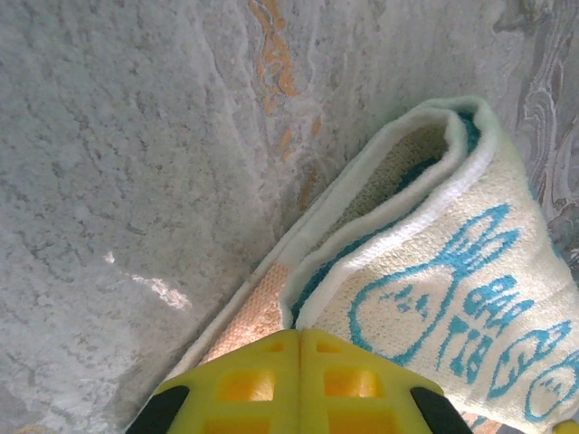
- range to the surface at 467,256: 11 cm.
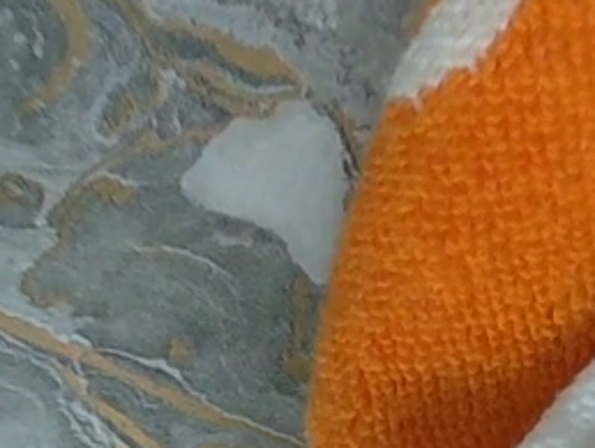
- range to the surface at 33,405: 12 cm.
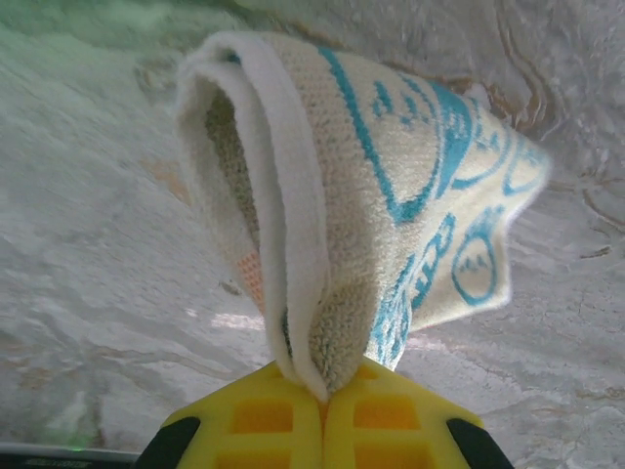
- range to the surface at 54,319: 27 cm.
